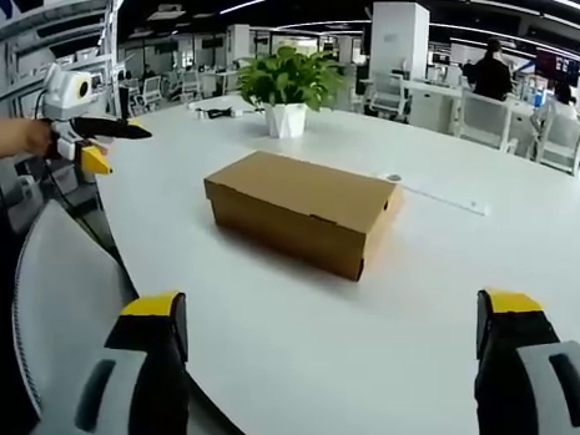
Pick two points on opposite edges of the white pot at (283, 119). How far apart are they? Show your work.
Physical span ≈ 13.8 cm
Edges: (266, 120), (304, 120)
Span in pixels = 304 − 266 = 38 px
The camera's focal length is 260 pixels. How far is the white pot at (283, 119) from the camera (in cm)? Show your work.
Depth = focal length × physical span ÷ span in pixels = 260 × 13.8 ÷ 38 = 94.4 cm
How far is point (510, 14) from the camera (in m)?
3.85
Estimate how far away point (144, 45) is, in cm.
487.1
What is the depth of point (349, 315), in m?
0.30
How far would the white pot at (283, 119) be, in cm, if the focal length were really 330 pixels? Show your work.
Depth = focal length × physical span ÷ span in pixels = 330 × 13.8 ÷ 38 = 119.8 cm
